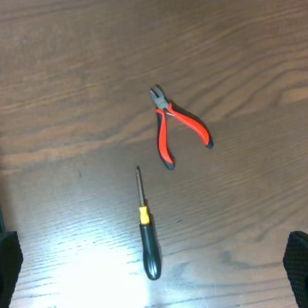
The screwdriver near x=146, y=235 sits 285 mm from the gripper's fingertips.
